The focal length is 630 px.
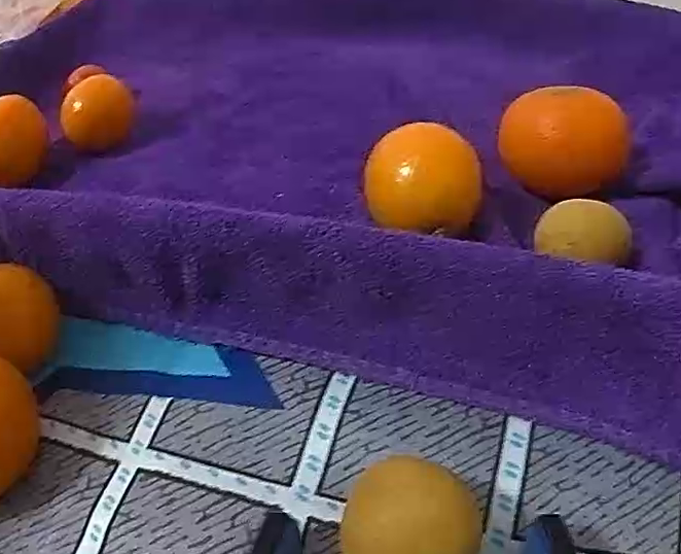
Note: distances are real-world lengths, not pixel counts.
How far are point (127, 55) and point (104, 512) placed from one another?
25.7 centimetres

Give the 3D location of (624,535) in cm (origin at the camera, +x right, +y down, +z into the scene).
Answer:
(5.7, 5.1, 11.0)

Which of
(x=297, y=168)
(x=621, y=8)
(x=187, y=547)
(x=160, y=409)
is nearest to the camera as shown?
(x=187, y=547)

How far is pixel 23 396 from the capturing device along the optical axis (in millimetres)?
133

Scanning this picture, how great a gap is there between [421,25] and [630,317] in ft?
0.698

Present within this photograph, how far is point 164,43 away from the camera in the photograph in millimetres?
313

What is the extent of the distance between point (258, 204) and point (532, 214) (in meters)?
0.084

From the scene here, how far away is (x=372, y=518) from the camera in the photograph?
0.334ft

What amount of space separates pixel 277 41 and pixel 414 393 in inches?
8.68

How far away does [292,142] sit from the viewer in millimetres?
227

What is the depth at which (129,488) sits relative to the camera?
13.2 centimetres

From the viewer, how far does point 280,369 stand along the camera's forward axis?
0.503ft

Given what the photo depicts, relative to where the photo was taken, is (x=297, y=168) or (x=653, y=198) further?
(x=297, y=168)

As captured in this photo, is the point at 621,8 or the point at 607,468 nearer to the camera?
the point at 607,468

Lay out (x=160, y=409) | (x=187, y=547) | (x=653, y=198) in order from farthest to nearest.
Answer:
(x=653, y=198), (x=160, y=409), (x=187, y=547)

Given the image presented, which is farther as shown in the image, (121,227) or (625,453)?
(121,227)

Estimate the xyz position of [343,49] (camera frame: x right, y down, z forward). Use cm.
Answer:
(-0.1, -10.8, 28.9)

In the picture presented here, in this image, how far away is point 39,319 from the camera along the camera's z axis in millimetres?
154

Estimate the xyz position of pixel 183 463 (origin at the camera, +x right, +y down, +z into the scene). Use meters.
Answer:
(-0.036, 0.041, 0.136)

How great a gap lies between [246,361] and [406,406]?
4.2cm

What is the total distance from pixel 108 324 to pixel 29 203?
0.041 metres

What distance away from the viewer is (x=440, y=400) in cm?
14.1

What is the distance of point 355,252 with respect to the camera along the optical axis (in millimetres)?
132
